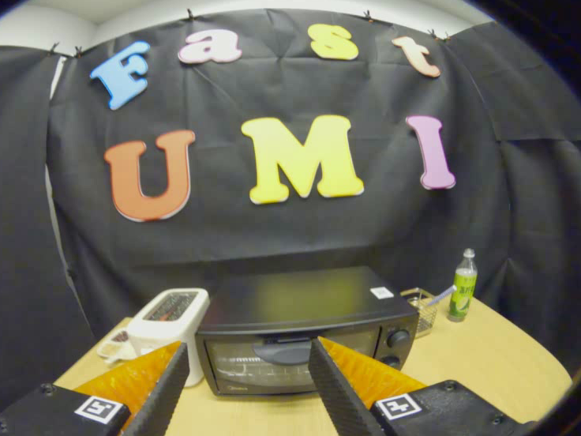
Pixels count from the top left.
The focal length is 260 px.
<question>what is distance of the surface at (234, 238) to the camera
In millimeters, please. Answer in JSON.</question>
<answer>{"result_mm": 739}</answer>
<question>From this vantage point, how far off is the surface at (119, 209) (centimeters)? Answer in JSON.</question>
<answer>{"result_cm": 70.2}</answer>
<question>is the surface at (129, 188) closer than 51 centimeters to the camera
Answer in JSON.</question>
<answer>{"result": false}</answer>
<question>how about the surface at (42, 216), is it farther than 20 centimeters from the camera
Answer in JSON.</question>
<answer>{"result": true}</answer>
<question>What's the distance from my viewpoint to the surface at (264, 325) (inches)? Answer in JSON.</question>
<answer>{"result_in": 12.3}</answer>
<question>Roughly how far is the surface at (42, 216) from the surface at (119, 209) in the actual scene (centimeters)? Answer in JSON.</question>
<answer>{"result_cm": 31.1}</answer>
